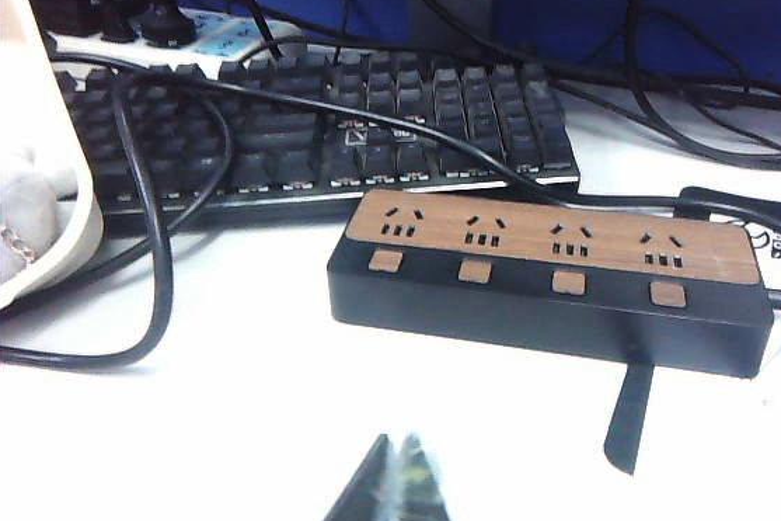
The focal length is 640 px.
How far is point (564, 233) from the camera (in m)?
0.319
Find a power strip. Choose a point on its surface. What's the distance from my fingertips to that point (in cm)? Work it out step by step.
Where the fingertips would meet: pixel (395, 439), depth ≈ 9.6 cm
Power strip: pixel (602, 284), depth ≈ 28.9 cm
Ahead = object depth − fingertip depth = 28.9 − 9.6 = 19.3 cm
Right of the fingertips ≈ 7.5 cm
Down from the fingertips ≈ 0.5 cm
Total distance = √(ahead² + right² + down²) = √(19.3² + 7.5² + 0.5²) = 20.7 cm
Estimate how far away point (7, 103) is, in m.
0.341
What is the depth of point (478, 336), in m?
0.297
